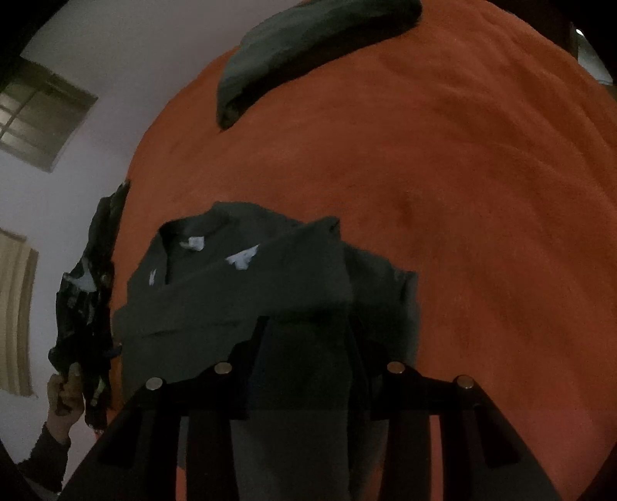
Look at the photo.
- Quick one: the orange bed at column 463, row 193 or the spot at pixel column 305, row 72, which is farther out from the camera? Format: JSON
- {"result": "spot at pixel column 305, row 72"}
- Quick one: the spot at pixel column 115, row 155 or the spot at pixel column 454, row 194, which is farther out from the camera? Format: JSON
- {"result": "spot at pixel column 115, row 155"}
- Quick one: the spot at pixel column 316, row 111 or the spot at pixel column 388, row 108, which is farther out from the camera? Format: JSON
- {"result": "spot at pixel column 316, row 111"}
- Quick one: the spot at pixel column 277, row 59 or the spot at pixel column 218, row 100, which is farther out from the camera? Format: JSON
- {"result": "spot at pixel column 218, row 100"}
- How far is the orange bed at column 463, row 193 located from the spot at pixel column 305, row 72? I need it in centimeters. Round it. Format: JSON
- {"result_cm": 29}
